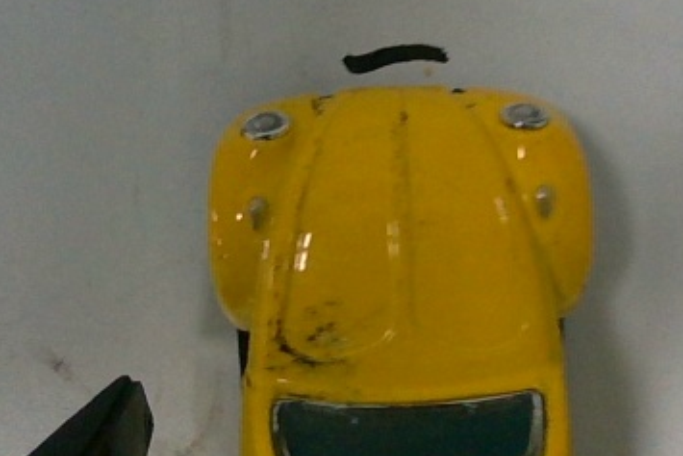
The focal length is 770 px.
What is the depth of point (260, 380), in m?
0.08
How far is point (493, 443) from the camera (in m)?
0.08
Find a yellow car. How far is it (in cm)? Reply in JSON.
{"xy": [403, 229], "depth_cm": 8.4}
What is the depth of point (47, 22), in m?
0.11
